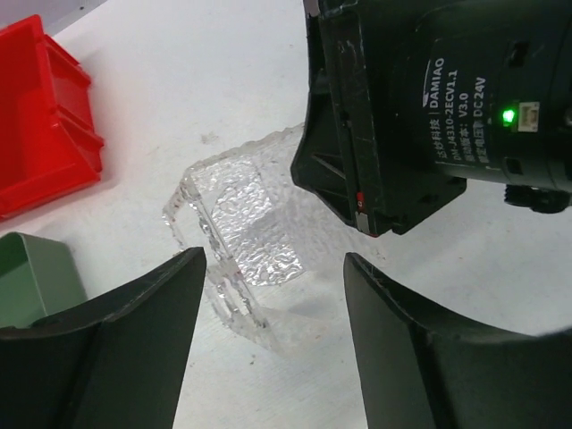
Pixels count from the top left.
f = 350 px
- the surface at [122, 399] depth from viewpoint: 79 millimeters.
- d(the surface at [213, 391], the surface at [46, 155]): 332 millimeters.
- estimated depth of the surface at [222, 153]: 377 millimeters.
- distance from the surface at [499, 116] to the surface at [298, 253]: 262 millimeters.
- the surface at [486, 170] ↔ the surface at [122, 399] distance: 114 millimeters.
